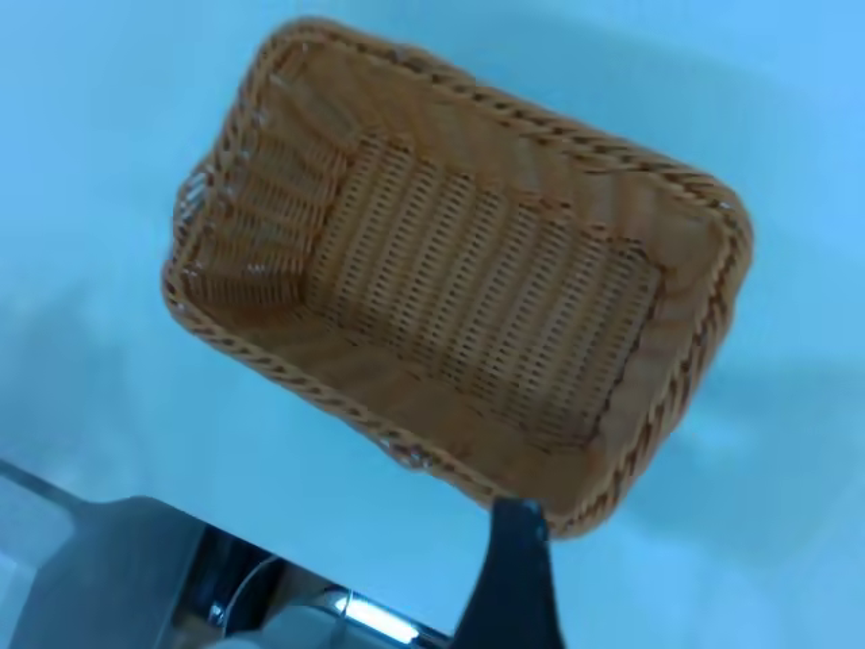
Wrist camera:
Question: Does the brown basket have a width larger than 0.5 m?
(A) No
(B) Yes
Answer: (A) No

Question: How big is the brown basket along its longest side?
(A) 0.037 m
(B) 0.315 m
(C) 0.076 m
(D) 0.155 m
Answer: (B) 0.315 m

